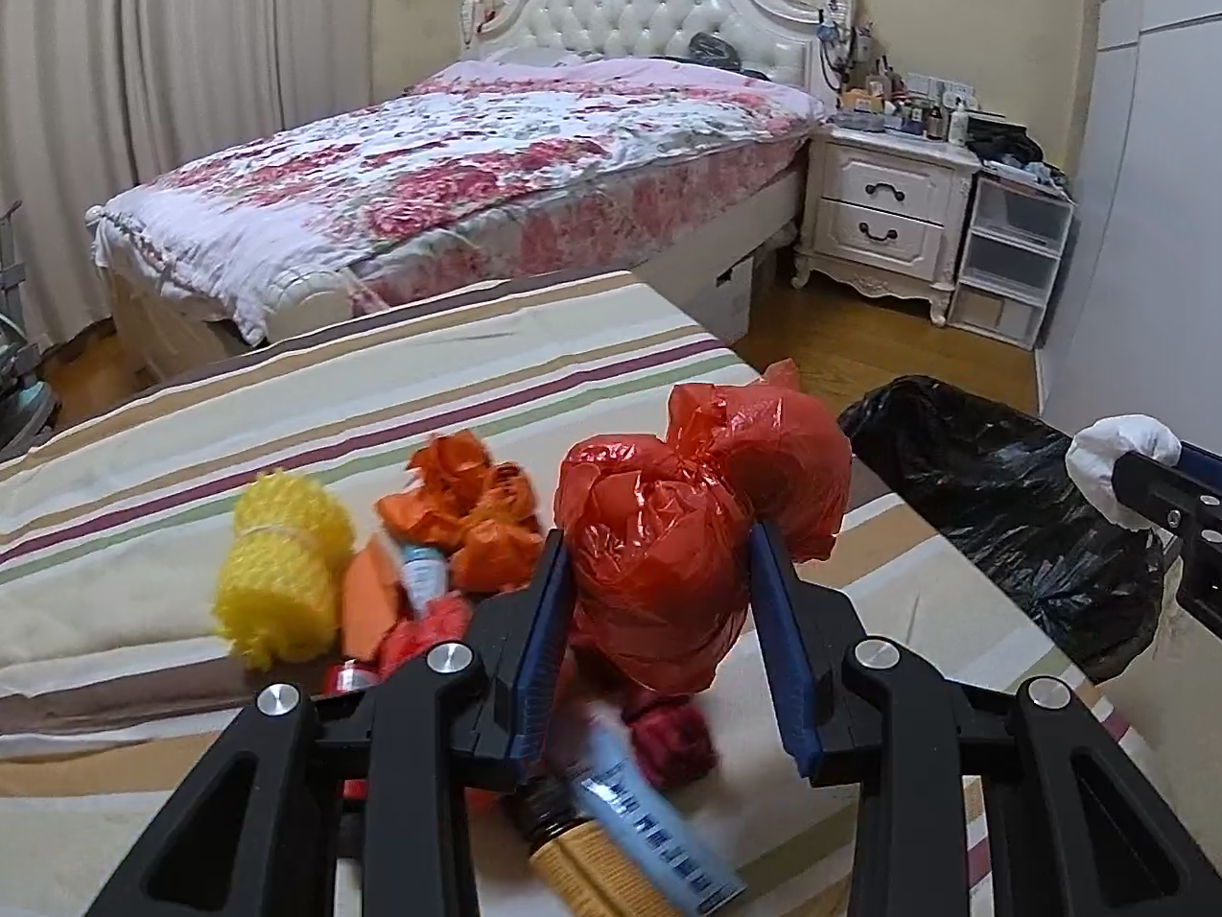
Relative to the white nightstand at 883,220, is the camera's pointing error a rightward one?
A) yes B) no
B)
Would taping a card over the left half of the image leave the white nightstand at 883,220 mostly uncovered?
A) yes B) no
A)
